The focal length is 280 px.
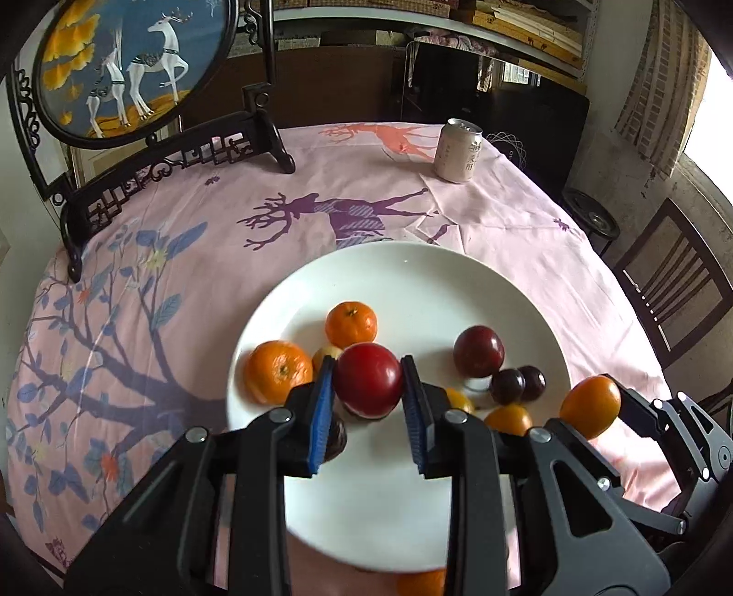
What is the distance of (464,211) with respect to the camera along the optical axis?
33.5 centimetres

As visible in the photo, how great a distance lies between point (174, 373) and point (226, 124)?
34.8 centimetres

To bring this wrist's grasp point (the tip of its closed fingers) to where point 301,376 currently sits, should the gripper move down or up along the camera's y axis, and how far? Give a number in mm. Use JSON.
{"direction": "down", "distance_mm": 19}

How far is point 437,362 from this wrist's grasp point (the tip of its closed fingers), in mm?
102

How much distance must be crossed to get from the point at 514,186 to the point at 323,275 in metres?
0.363

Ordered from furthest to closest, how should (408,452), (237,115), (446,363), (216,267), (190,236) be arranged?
(237,115)
(190,236)
(216,267)
(446,363)
(408,452)

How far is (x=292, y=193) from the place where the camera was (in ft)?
1.123

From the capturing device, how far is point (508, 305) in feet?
0.746

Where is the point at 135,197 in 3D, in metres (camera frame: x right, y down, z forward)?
(-0.389, -0.157, 0.336)

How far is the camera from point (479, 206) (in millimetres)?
344

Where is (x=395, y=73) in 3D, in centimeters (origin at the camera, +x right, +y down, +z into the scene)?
(10.5, -79.2, 80.1)

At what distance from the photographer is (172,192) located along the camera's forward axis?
34.4 cm

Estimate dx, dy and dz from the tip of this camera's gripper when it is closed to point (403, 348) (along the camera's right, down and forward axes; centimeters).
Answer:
(3.0, 1.0, 8.7)

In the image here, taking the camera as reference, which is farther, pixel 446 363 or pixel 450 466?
pixel 446 363

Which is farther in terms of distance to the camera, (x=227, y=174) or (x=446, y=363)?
(x=227, y=174)

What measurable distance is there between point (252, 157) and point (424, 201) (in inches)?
11.53

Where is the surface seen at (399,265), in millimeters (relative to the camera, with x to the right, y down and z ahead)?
(30, -23, 249)

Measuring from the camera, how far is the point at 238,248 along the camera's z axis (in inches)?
10.73

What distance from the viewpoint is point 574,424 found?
0.339 ft

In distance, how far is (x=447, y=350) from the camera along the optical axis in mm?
218

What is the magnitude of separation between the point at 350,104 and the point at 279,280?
939 millimetres

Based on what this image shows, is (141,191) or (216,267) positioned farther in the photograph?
(141,191)

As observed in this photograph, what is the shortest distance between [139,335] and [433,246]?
297 mm

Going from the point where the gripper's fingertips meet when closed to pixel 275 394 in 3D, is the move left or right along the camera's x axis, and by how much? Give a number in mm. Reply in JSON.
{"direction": "left", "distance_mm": 56}

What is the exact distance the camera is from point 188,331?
21.4 centimetres

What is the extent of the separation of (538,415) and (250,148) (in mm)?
509

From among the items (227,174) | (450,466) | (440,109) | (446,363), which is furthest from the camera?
(440,109)
